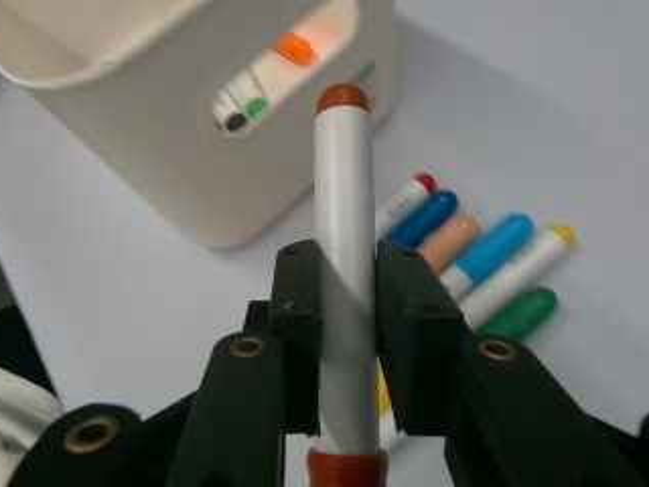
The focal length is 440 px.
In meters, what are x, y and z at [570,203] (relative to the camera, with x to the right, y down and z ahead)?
(0.131, -0.021, 0.240)

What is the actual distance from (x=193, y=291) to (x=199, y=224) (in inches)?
2.00

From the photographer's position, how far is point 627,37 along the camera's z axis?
0.28m

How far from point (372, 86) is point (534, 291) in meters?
0.13

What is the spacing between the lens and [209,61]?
155 millimetres

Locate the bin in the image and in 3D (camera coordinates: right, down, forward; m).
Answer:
(177,153), at (-0.060, -0.037, 0.177)

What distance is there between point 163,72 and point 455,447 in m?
0.14

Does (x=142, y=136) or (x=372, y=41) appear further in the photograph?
(x=372, y=41)

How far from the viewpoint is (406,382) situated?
0.08 metres

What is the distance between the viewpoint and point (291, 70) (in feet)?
1.03

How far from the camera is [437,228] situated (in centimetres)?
23.8

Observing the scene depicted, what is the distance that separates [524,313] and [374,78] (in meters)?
0.14

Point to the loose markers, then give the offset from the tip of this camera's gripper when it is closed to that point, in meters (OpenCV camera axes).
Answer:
(481,252), offset (0.075, -0.004, 0.110)

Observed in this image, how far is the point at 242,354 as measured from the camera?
69 mm

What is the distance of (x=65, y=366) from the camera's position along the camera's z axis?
0.822 ft

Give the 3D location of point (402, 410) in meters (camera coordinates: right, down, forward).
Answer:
(0.014, 0.030, 0.080)

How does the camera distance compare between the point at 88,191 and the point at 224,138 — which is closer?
the point at 224,138

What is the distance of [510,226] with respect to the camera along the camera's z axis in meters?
0.23

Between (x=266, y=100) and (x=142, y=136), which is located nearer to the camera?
(x=142, y=136)
